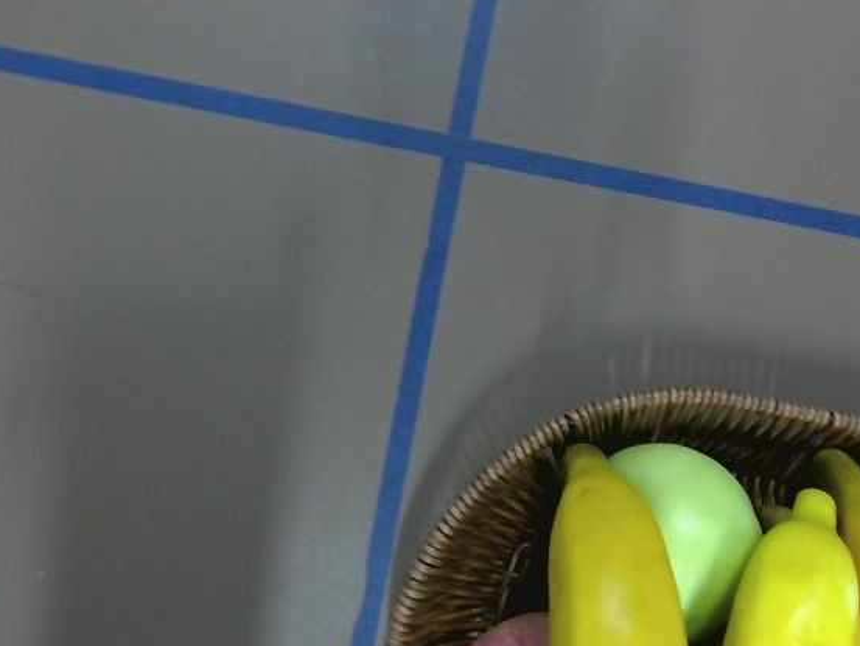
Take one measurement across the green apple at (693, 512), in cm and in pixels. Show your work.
Actual size ≈ 5.2 cm
Edges: (662, 443), (732, 596)
Size in pixels = √((732 − 662)² + (596 − 443)²) = 168 px
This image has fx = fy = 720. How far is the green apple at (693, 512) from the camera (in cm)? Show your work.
Depth = focal length × actual size / size in pixels = 720 × 5.2 / 168 = 22.3 cm
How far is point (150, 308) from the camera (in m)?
0.292
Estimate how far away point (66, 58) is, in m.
0.288
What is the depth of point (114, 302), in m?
0.291
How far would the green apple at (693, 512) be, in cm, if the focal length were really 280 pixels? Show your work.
Depth = focal length × actual size / size in pixels = 280 × 5.2 / 168 = 8.7 cm
